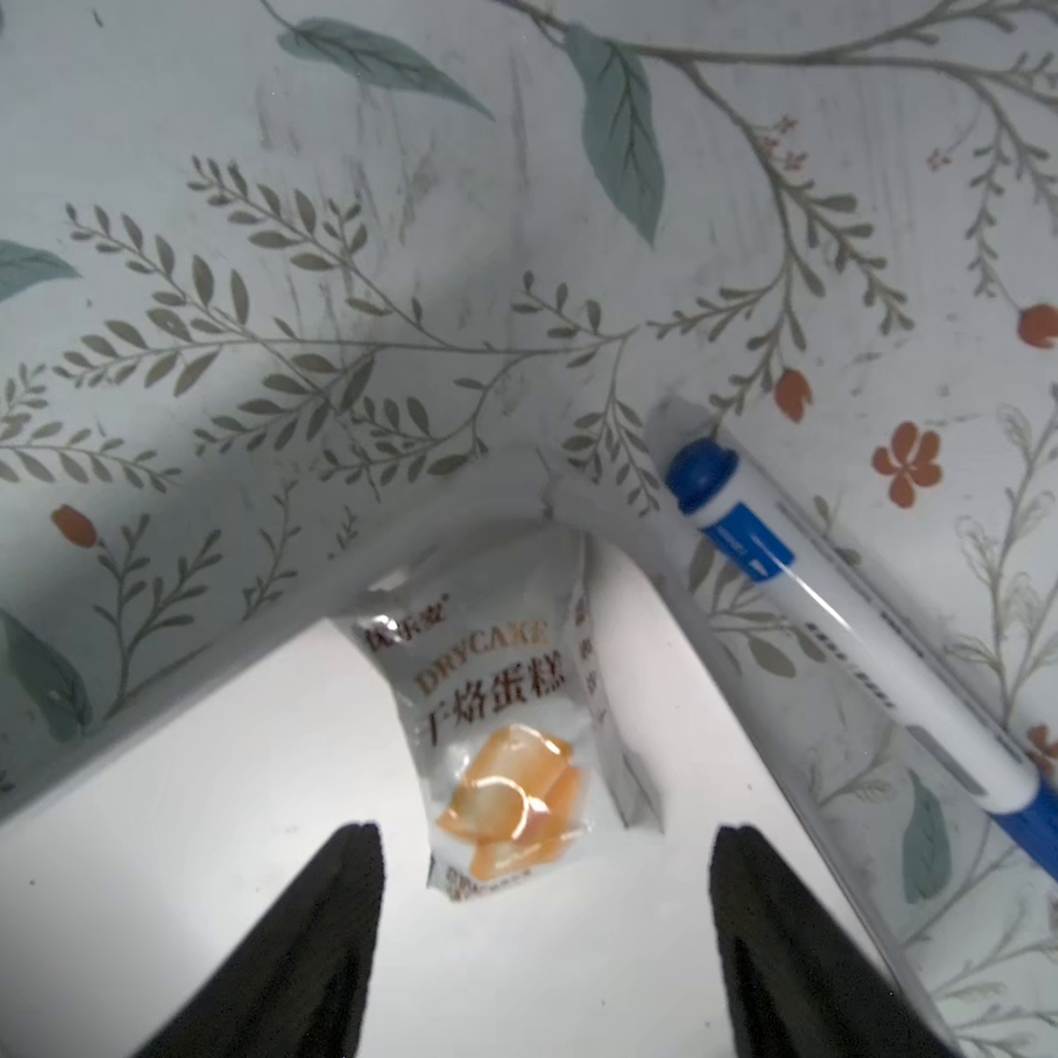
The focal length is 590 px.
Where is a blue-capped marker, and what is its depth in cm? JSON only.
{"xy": [759, 531], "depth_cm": 11.7}
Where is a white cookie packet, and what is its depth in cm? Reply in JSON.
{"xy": [477, 637], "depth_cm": 10.7}
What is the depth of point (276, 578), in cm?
12.8
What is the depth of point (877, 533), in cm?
13.6
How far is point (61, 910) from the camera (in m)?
0.134
